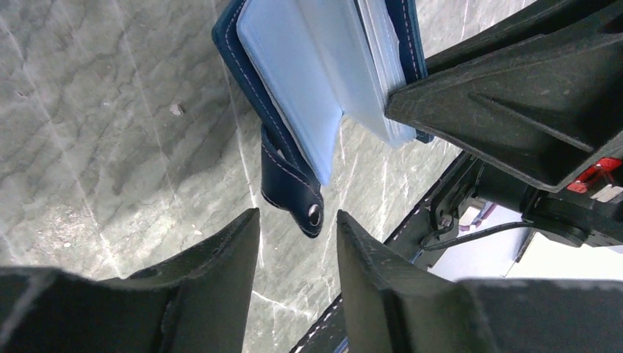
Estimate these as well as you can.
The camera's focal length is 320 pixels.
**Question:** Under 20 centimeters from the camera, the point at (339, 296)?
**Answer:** No

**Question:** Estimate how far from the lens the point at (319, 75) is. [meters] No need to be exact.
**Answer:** I'd say 0.14 meters.

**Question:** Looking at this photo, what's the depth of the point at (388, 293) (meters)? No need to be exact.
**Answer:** I'd say 0.05 meters.

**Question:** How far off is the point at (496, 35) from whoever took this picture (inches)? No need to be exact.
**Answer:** I'd say 5 inches.

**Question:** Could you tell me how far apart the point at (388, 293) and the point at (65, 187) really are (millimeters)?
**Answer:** 139 millimeters or so.

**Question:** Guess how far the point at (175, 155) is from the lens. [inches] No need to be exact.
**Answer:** 6 inches.

